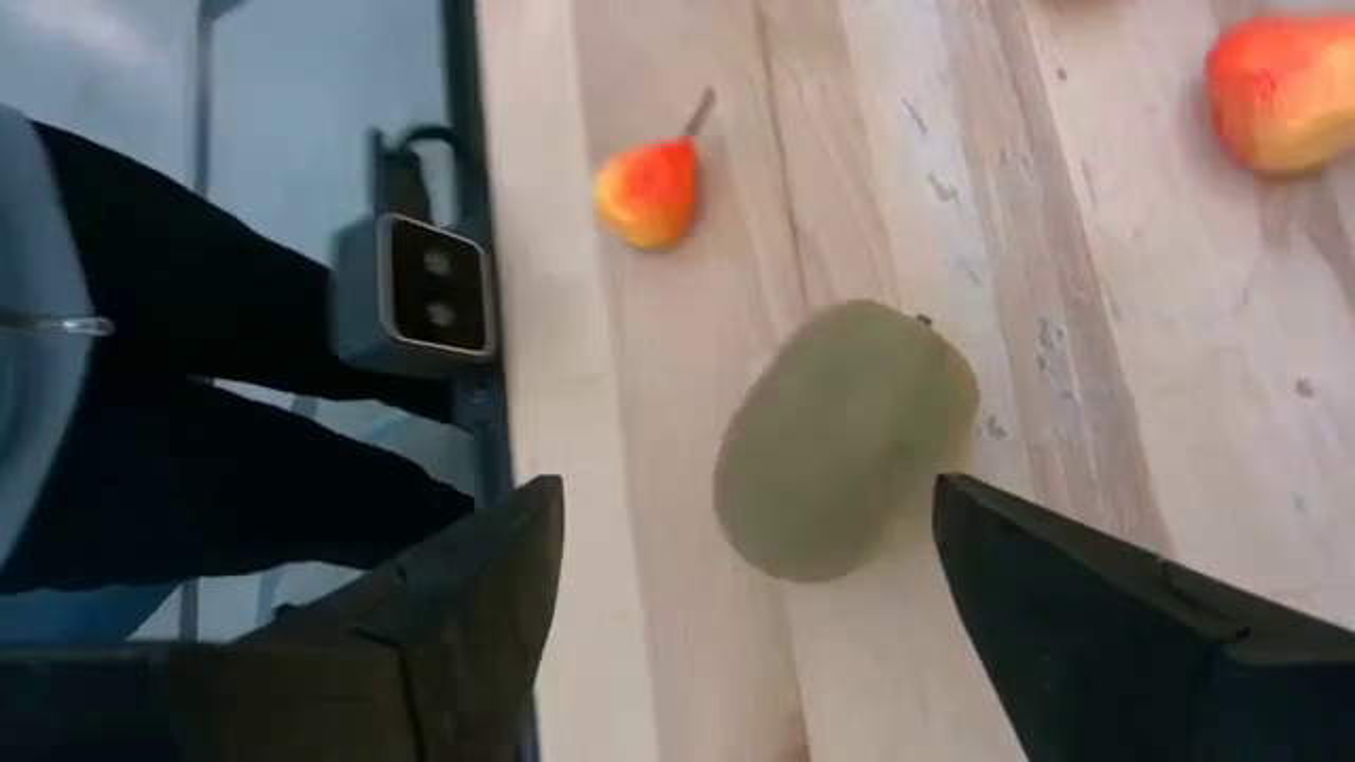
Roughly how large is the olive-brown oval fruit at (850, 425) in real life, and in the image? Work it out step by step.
True span ~ 6.9 cm
Opposite edges: (744, 557), (932, 326)
Span in pixels = sqrt((932 - 744)**2 + (557 - 326)**2) = 298 px
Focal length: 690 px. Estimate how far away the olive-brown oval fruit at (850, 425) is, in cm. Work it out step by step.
Depth = focal length * true span / span in pixels = 690 * 6.9 / 298 = 16.0 cm
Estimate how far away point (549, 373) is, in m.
0.242
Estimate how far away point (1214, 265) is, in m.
0.158
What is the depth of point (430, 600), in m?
0.066
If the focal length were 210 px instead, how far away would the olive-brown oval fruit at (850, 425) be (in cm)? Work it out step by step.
Depth = focal length * true span / span in pixels = 210 * 6.9 / 298 = 4.9 cm
